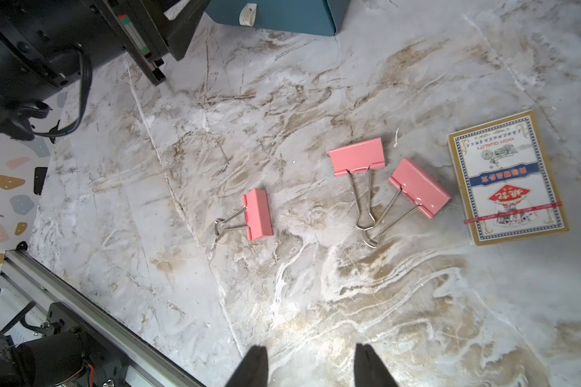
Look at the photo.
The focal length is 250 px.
* **the single clip @ (259, 214) camera distance:** 272 millimeters.
* **length (the printed card box @ (506, 181)):** 86 millimeters.
* **the single clip @ (259, 214)–the printed card box @ (506, 181) distance:** 222 millimeters.
